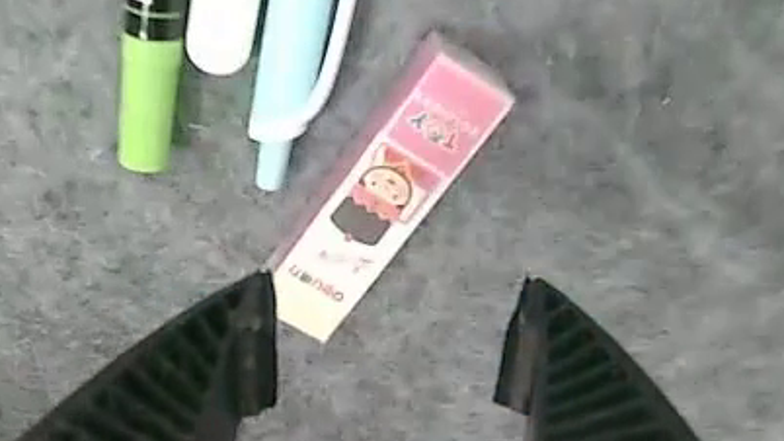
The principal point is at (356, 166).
Write the position of the pink eraser relative to the camera as x, y, z, in mm, using the axes x right, y down, z forward.
(16, -10, 152)

